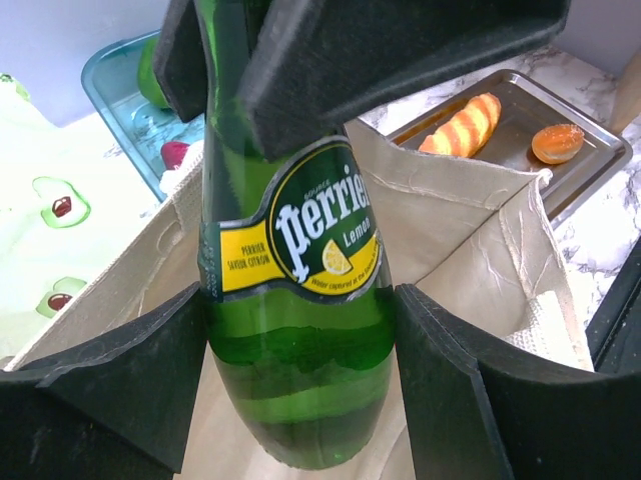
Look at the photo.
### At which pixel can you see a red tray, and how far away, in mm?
No red tray in view, so I can't say.

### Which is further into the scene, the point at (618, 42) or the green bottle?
The point at (618, 42).

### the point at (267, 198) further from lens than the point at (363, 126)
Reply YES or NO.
NO.

